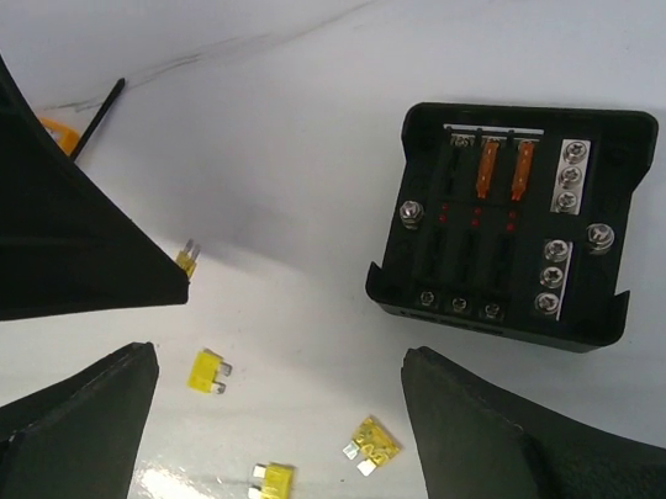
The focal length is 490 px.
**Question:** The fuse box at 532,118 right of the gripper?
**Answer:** yes

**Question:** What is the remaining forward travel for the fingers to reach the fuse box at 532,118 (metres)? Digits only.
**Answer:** 0.089

